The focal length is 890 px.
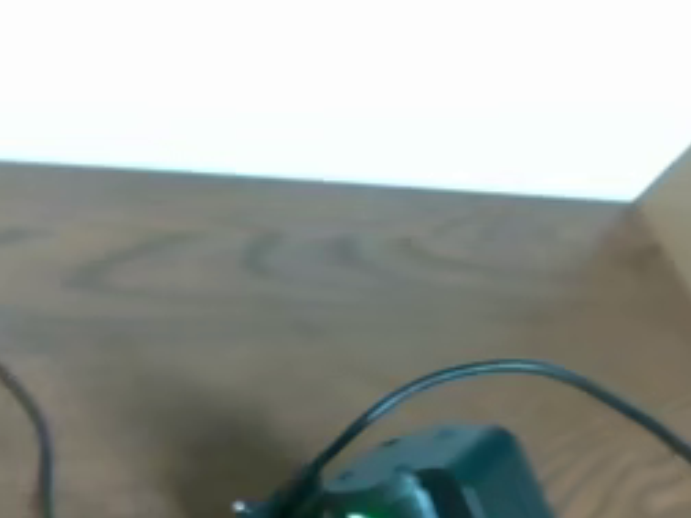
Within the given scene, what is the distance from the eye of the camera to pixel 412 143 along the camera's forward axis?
0.799 metres

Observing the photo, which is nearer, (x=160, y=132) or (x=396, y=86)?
(x=160, y=132)

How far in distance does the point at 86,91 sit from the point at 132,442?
0.240 m

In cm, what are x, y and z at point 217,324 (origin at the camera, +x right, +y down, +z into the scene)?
(-9.0, 4.7, 62.3)

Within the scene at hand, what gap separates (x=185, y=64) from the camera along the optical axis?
62.1 centimetres

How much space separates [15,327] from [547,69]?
49.8cm

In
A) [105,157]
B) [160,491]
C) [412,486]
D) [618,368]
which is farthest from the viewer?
[618,368]

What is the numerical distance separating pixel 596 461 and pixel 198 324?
1.158ft

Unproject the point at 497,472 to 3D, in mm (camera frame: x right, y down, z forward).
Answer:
(49, 69, 284)

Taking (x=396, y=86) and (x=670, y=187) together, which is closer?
(x=396, y=86)

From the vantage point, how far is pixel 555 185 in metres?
0.958

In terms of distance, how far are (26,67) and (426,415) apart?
1.215 ft

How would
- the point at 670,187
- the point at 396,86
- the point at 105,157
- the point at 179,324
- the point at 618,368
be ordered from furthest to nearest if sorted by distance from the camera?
the point at 670,187, the point at 618,368, the point at 396,86, the point at 105,157, the point at 179,324

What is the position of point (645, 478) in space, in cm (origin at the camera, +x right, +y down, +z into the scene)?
(25.5, 18.7, 75.0)

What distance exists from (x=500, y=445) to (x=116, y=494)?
28.8cm

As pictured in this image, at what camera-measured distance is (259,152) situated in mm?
728

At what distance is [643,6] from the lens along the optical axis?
30.40 inches

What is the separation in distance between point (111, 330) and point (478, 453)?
1.148 feet

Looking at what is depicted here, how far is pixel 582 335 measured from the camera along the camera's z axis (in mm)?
837

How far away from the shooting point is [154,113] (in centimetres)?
64.7

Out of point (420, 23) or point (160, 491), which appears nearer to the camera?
point (160, 491)

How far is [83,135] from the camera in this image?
637 mm

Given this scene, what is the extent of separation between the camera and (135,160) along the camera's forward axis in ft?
2.218
